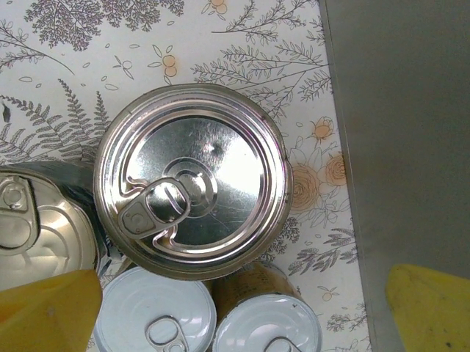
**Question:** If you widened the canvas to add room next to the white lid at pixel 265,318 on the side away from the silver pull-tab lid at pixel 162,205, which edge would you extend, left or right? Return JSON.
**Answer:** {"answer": "right"}

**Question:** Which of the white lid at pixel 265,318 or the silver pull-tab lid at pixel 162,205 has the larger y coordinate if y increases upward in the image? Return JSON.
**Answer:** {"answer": "the silver pull-tab lid"}

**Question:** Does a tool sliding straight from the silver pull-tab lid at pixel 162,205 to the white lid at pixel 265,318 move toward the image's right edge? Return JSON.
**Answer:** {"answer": "yes"}

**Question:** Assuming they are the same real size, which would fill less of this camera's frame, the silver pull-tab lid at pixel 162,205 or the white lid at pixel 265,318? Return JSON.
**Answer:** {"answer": "the white lid"}

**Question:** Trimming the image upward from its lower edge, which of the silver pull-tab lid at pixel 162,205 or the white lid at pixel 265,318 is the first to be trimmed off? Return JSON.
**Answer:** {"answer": "the white lid"}

